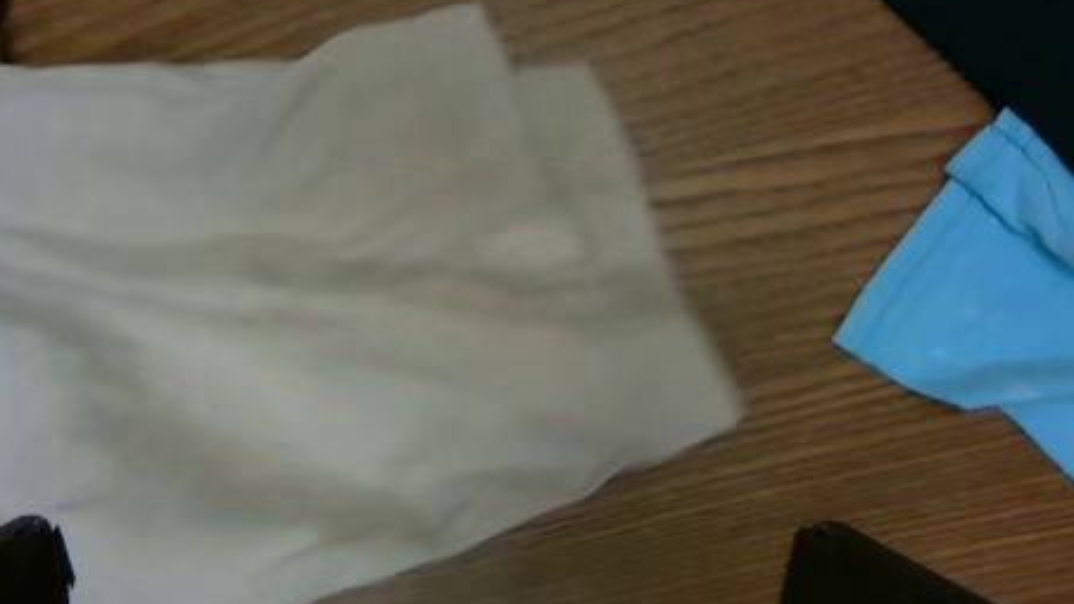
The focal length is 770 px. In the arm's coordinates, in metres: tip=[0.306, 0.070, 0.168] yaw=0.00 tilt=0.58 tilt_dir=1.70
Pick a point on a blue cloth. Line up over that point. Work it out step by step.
Blue cloth: pixel (1020, 315)
Where the gripper would land: (469, 450)
Error right in the image ≈ 0.185 m
Error up in the image ≈ 0.047 m
Image right, in the arm's axes = (cos(yaw), sin(yaw)) = (cos(0.00), sin(0.00)) = (1.000, 0.000)
Image up, in the arm's axes = (-sin(yaw), cos(yaw)) = (0.000, 1.000)
Move = error right × image right + error up × image up = 0.185 × (1.000, 0.000) + 0.047 × (0.000, 1.000) = (0.185, 0.047) m
New position = tip + move = (0.306, 0.070) + (0.185, 0.047) = (0.491, 0.117) m
Length of the move = √(0.185² + 0.047²) = 0.191 m
Lined up to begin with (within 0.02 m)? 0.191 ≥ 0.02, so no
